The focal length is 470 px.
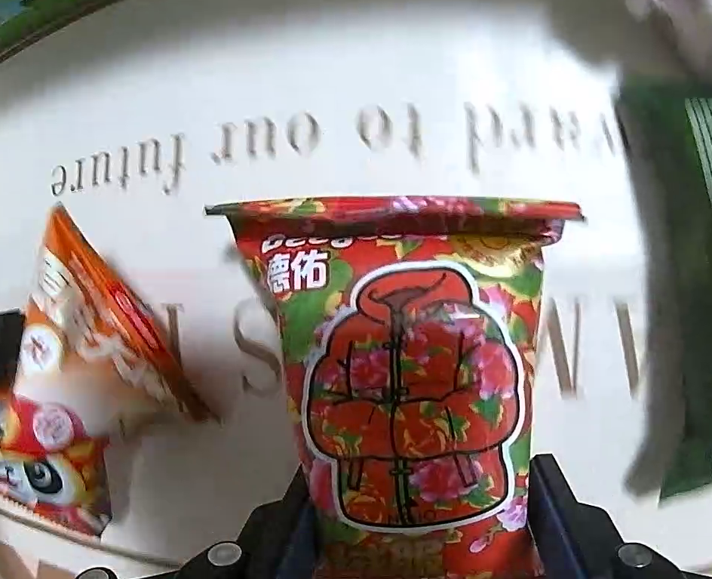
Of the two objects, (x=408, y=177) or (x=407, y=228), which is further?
(x=408, y=177)

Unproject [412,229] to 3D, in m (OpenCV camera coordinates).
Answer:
(0.010, -0.011, 0.083)

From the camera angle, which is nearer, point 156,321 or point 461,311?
point 461,311

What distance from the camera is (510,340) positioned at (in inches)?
3.14

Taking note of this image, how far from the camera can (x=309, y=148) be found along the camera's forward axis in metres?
0.11

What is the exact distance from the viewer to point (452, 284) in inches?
3.15

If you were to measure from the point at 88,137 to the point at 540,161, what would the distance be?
0.428ft

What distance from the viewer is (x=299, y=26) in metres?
0.11

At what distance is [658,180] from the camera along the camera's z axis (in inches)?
3.79

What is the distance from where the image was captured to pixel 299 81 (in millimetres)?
110

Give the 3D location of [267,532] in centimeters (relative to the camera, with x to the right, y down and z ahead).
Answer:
(-1.8, 4.4, 7.7)

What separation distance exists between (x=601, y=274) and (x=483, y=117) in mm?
47

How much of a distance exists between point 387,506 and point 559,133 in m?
0.09

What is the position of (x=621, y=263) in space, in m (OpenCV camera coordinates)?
(0.063, -0.008, 0.099)

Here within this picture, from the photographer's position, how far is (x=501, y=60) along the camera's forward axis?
101 millimetres

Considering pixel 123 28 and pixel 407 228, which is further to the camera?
pixel 123 28

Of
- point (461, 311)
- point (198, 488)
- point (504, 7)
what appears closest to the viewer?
point (461, 311)

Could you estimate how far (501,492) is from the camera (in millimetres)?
80

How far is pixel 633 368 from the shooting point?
0.327 ft

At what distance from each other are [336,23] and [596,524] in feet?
0.42

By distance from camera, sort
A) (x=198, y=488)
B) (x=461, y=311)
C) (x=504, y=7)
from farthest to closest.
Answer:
1. (x=198, y=488)
2. (x=504, y=7)
3. (x=461, y=311)

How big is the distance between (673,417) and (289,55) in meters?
0.14

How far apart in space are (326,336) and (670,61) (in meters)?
0.11
